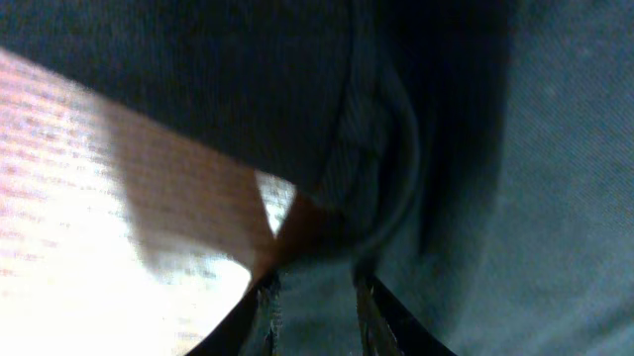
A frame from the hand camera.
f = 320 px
Q1. My hand camera: how far up or down to the fabric near [463, 153] from my aim? A rough figure will do. Tell me briefly.
A1. Move 4 centimeters up.

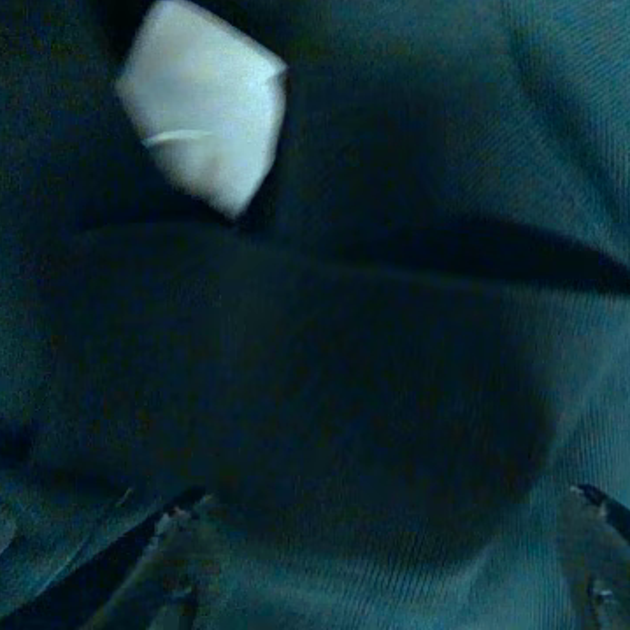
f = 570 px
Q2. My hand camera: how far up or down to the fabric near [576, 272] from my aim? A rough figure will do. Tell me briefly.
A2. Move 3 centimeters up.

